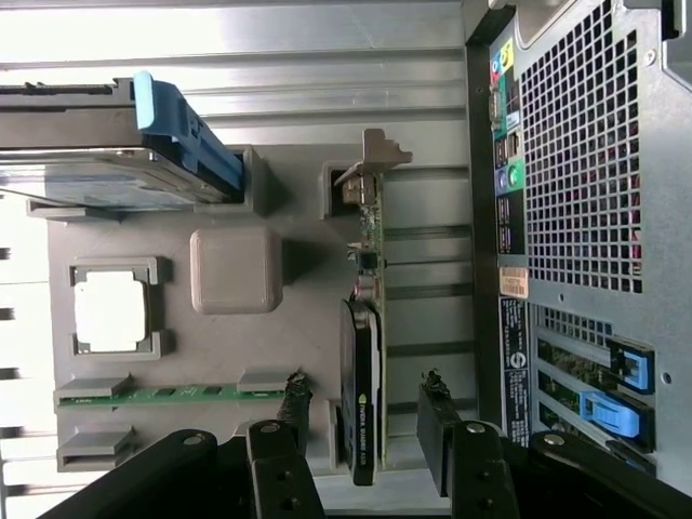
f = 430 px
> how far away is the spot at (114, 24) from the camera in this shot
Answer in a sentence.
From where the picture was taken, the spot at (114, 24) is about 277 mm away.
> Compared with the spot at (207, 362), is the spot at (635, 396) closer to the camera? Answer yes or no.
Yes.
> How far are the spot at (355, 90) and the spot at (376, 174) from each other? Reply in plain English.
Straight-line distance, the spot at (355, 90) to the spot at (376, 174): 112 mm.
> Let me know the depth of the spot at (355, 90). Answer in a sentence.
The spot at (355, 90) has a depth from the camera of 283 mm.
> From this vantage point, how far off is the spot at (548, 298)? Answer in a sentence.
The range from the camera to the spot at (548, 298) is 212 mm.
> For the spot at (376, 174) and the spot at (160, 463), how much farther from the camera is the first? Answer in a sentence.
Relative to the camera, the spot at (376, 174) is deeper than the spot at (160, 463) by 113 mm.
